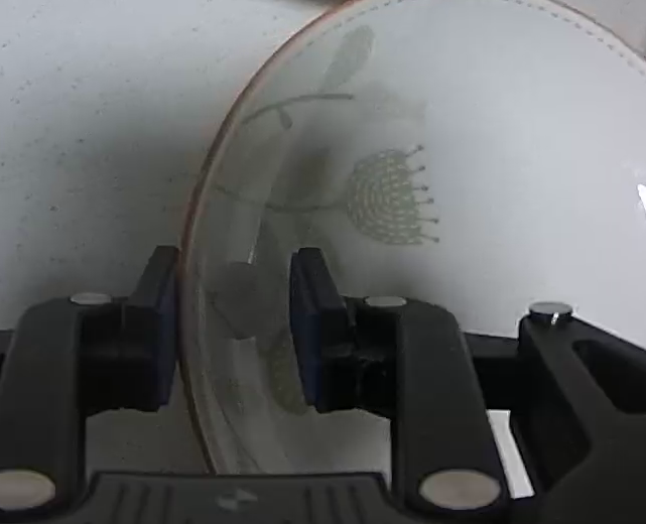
Estimate the distance from the camera to the spot at column 86, row 166. Measure in centimetres.

19.3 cm

Estimate the distance from the camera to the spot at column 174, row 70. Measure in centimetres.

20.7 cm

Estimate the distance from the camera to the spot at column 525, row 169. Measure in centimetres.

21.9 cm

Estimate the distance from the camera to the spot at column 616, row 212. Measure in centimetres.

22.1 cm

Estimate the distance from the camera to the spot at column 509, row 140. Measure in centimetres.

21.6 cm

Estimate the distance from the camera to the spot at column 158, row 15. Measure in centimetres.

20.7 cm

Tell me the distance from the viewpoint to the spot at column 9, row 154. Measure in centimetres.

18.4 cm

